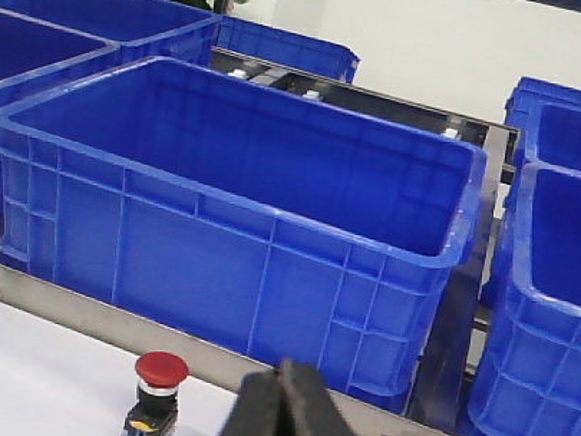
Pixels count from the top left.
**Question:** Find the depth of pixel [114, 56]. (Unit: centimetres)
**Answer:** 88.3

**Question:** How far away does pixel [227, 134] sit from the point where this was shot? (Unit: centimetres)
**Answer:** 88.7

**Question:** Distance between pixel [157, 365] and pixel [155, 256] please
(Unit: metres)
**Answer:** 0.141

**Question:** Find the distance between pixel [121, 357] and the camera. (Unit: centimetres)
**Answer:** 63.7

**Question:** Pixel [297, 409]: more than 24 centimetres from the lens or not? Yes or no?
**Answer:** No.

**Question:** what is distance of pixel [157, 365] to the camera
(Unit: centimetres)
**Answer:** 50.3

